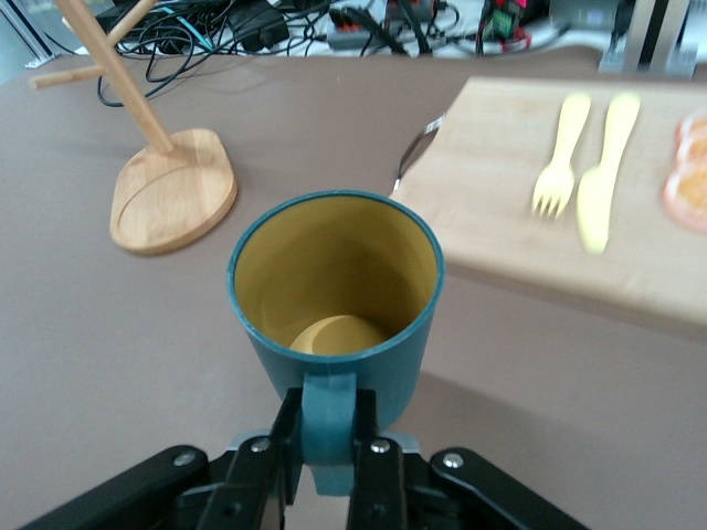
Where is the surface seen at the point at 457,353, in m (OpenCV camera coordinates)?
(0.064, 0.054, 0.274)

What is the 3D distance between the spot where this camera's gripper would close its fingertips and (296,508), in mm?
103

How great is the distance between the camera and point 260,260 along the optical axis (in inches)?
7.17

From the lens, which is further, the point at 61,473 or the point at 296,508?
the point at 61,473

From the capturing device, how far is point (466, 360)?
0.269m

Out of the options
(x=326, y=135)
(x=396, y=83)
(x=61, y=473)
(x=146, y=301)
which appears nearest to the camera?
(x=61, y=473)

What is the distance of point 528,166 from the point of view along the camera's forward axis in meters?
0.346

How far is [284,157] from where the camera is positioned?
1.541ft

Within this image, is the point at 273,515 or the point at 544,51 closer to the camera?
the point at 273,515

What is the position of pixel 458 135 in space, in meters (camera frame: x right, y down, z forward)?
(0.094, -0.124, 0.395)

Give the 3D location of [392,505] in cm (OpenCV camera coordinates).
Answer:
(0.7, 4.9, 8.8)

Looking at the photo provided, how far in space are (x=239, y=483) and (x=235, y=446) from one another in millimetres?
31

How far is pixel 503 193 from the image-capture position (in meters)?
0.333

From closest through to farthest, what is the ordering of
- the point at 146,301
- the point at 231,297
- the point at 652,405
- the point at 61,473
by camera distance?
the point at 231,297 → the point at 652,405 → the point at 61,473 → the point at 146,301

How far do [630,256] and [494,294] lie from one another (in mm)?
87

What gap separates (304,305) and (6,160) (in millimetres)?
682

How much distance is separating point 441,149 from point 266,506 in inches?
13.71

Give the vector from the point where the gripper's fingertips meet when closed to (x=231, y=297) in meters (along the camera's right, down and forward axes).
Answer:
(-0.034, -0.052, -0.011)

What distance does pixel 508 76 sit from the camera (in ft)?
1.548

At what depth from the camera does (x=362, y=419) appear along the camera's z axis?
0.453ft

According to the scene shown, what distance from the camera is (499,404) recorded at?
0.247 metres

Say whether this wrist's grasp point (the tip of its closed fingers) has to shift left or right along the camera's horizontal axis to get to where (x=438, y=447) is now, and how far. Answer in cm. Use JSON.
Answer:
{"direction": "right", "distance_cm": 5.6}

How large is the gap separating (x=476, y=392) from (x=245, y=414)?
0.148 m

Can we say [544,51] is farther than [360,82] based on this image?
No

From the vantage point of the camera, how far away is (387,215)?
0.181m

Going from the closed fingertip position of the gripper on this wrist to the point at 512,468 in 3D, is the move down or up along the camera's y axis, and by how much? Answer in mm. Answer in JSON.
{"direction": "down", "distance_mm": 43}

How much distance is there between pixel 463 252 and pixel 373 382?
176mm
